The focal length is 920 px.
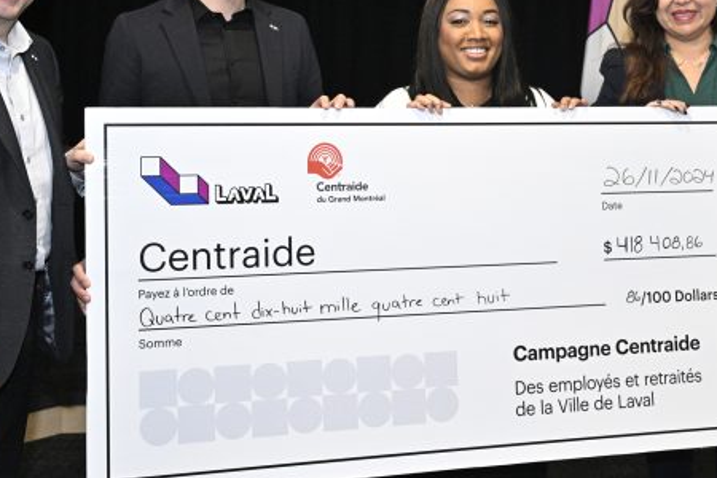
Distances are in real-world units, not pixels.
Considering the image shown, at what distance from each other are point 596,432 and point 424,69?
3.09 ft

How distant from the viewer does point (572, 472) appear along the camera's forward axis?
147 inches

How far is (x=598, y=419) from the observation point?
2074mm

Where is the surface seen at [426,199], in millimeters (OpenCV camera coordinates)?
(149, -86, 2001)

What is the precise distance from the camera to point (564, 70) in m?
5.39

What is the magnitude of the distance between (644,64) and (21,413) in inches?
68.0

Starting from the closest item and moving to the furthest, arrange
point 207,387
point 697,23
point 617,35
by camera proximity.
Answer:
point 207,387 < point 697,23 < point 617,35

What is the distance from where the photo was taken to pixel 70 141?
5396 mm

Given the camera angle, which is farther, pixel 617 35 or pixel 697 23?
pixel 617 35

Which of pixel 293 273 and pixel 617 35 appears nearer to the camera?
pixel 293 273

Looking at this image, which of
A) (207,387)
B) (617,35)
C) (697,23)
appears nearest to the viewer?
(207,387)

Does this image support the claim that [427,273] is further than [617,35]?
No

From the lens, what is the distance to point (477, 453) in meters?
2.02

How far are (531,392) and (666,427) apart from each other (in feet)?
1.12

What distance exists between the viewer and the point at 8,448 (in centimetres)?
201

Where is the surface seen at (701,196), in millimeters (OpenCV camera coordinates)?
(806, -99, 2123)

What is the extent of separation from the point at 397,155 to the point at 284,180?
0.26m

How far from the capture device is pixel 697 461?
385cm

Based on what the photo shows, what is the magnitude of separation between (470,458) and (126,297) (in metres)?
0.81

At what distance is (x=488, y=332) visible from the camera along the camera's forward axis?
2.03 metres

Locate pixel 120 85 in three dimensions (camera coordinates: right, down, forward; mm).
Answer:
(-586, -379, 2251)

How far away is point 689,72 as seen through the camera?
7.70 feet

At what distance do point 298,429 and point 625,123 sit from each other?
101 centimetres
